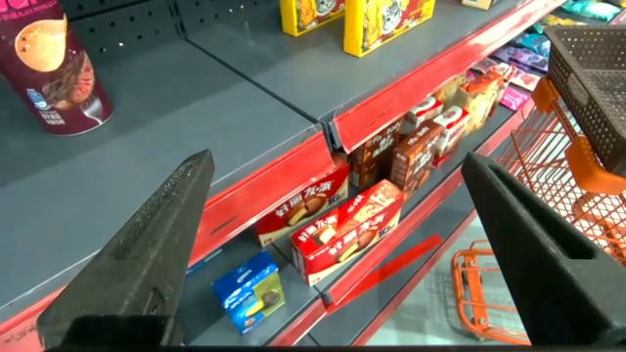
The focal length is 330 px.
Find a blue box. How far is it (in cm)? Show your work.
Location: (248, 288)
Endpoints: (226, 309), (278, 277)
Size in pixels = √((278 - 226)² + (309 - 277)²) = 61 px
Real size ≈ 9.0 cm
Distance from the camera = focal length · real size / size in pixels = 330 · 9.0 / 61 = 48.7 cm
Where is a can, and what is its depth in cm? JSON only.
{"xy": [46, 67], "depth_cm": 26.2}
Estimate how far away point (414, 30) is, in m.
0.432
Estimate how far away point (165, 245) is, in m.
0.085
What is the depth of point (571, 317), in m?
0.073
